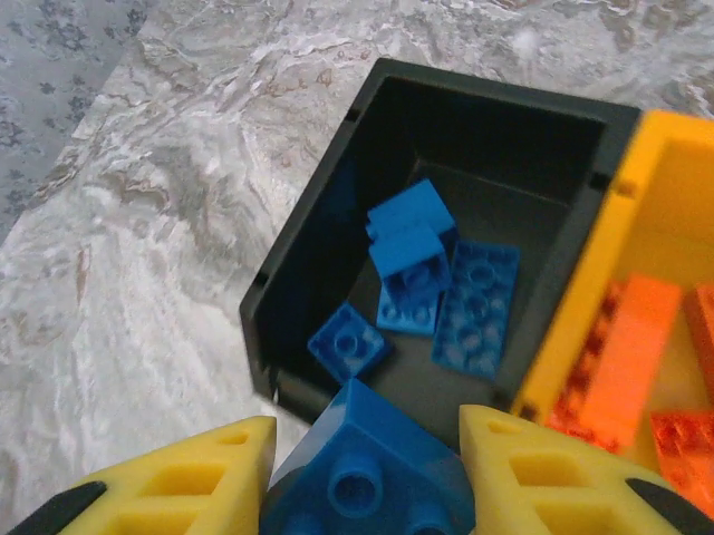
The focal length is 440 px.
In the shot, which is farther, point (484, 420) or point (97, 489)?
point (484, 420)

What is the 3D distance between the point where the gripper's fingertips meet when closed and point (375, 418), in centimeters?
1.1

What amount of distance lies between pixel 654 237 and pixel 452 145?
4.42 inches

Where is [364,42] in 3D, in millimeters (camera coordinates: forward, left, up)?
(325, -4, 169)

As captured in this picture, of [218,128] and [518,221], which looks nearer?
[518,221]

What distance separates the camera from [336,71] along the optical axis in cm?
32.6

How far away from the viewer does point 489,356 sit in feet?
0.695

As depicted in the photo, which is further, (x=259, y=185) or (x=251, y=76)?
(x=251, y=76)

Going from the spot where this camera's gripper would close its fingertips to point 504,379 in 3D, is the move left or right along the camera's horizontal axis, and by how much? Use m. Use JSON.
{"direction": "right", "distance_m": 0.050}

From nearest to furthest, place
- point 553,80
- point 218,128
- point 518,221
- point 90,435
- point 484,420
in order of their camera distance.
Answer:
point 484,420, point 518,221, point 553,80, point 90,435, point 218,128

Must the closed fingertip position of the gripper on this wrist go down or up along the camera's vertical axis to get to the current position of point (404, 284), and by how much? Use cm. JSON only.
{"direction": "up", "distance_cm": 2.7}

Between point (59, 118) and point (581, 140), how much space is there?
49.7cm

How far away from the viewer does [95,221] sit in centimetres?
36.3

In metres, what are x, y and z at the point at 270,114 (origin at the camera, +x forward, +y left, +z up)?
(0.335, 0.068, 0.119)

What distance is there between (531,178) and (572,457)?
19.0cm

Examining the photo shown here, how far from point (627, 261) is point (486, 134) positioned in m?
0.096

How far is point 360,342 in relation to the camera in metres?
0.228

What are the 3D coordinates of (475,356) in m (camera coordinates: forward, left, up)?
(0.214, -0.058, -0.043)

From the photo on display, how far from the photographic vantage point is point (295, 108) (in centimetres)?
32.8

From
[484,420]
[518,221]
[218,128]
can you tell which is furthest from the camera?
[218,128]

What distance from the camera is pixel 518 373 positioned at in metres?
0.150

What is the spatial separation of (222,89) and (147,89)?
87 millimetres

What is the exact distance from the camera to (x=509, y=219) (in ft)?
0.809

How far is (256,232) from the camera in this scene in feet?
1.000

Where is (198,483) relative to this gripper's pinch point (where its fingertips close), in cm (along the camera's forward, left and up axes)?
(-2.1, 2.8, 0.0)

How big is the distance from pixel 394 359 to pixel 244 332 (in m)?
0.085

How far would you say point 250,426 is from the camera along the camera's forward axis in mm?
82
